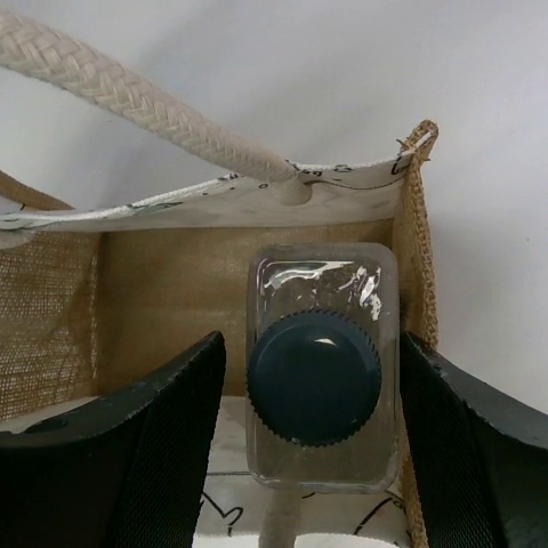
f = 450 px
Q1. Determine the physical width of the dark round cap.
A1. For the dark round cap, the width is 3.5 centimetres.

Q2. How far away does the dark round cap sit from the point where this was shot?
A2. The estimated depth of the dark round cap from the camera is 11.5 centimetres.

